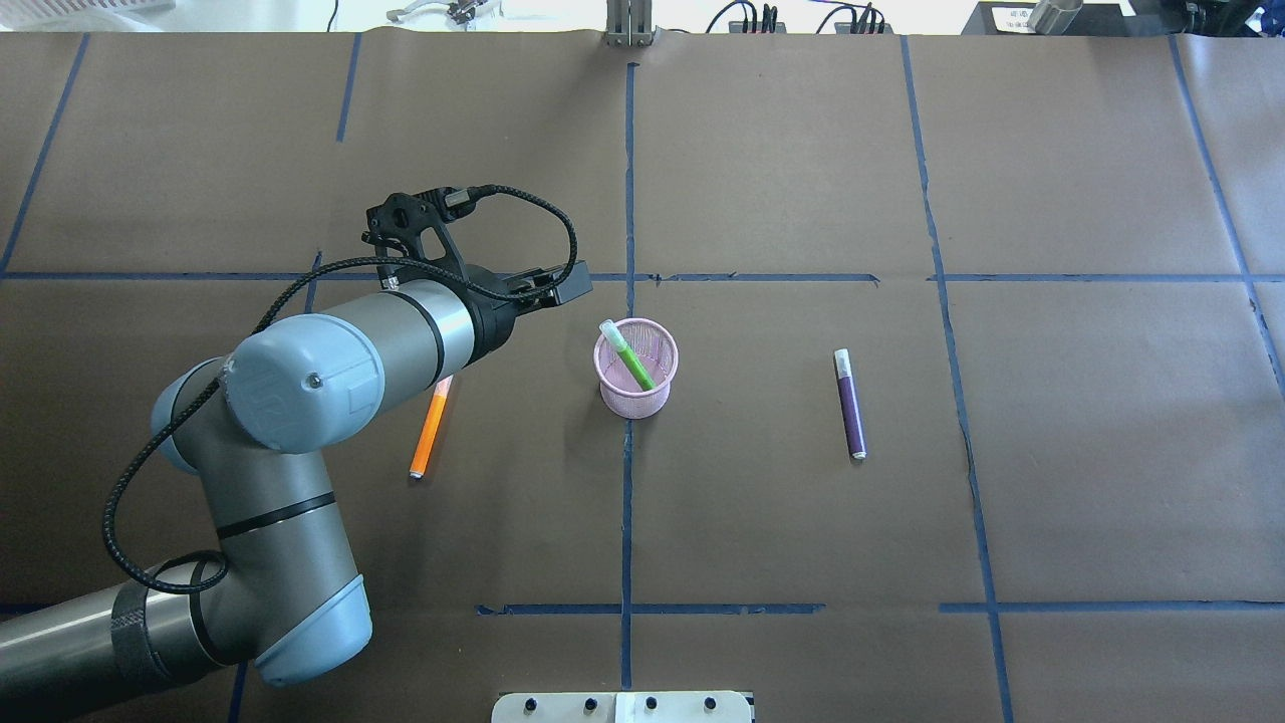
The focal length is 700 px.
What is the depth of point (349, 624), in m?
0.47
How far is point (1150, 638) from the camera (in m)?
0.75
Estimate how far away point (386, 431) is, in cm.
82.5
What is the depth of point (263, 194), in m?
0.94
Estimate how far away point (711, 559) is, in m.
0.78
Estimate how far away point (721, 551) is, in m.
0.78
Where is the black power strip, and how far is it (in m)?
(749, 23), 1.135 m
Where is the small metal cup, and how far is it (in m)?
(1052, 17), 1.074 m
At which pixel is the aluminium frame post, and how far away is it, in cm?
(628, 22), 99.2 cm
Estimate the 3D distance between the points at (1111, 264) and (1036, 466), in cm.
30.3
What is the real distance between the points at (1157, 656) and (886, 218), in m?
0.58
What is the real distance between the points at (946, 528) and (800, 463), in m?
0.17
